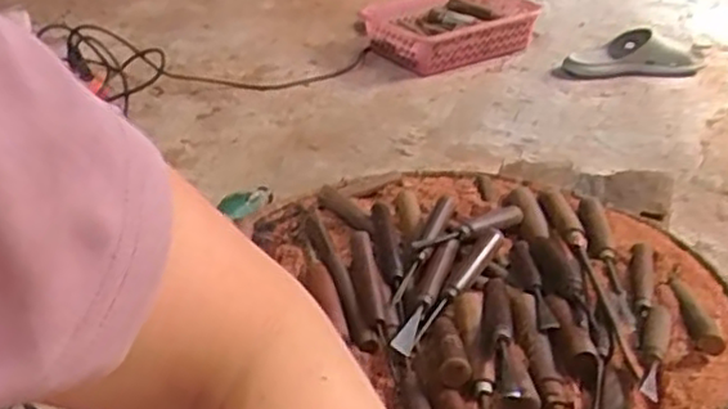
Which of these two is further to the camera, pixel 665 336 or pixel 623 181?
pixel 623 181

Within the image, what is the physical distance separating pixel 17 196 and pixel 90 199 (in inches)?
0.77

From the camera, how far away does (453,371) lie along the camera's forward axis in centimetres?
60.7

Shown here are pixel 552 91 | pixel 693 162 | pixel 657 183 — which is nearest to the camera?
pixel 657 183

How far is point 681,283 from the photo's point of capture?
0.78m

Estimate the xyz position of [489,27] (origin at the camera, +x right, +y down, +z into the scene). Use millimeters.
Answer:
(274, -386, 1677)

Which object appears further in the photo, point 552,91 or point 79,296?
point 552,91

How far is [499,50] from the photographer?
171.9cm

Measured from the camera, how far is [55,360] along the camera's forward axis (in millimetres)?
184

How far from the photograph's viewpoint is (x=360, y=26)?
5.437ft

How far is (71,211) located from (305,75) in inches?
54.15

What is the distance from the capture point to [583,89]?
1.50 metres

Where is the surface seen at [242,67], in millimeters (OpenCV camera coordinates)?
(-233, -263, 1472)

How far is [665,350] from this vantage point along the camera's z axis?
0.67 metres

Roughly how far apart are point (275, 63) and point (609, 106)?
0.64 m

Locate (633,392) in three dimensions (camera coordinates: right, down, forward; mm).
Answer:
(219, 153, 625)

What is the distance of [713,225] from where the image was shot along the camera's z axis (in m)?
1.06

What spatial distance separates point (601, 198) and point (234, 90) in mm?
683

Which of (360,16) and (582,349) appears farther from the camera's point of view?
(360,16)

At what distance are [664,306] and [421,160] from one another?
1.784ft

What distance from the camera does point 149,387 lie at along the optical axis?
0.759 ft

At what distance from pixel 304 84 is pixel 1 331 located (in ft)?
4.20

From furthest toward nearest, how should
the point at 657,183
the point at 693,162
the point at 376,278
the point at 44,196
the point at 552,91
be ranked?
the point at 552,91, the point at 693,162, the point at 657,183, the point at 376,278, the point at 44,196
